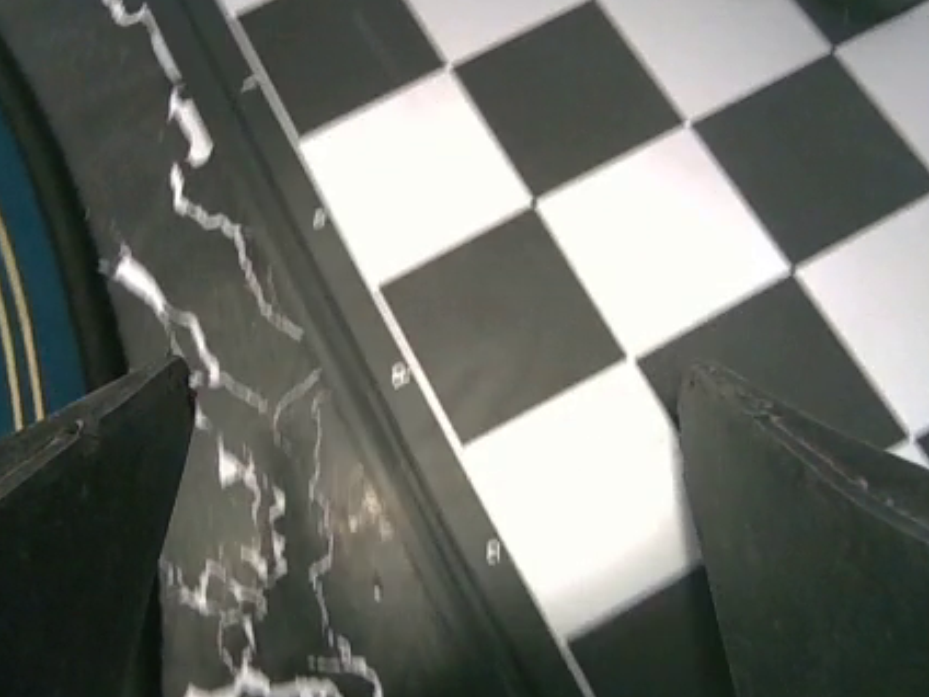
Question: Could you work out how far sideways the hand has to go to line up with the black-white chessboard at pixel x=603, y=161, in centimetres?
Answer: Seen from the wrist camera, the black-white chessboard is offset from the fingertips by 3.4 centimeters right.

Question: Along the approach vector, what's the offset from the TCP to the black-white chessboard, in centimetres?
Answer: Moving straight along its axis, the tool tip reaches the level of the black-white chessboard after 4.5 centimeters.

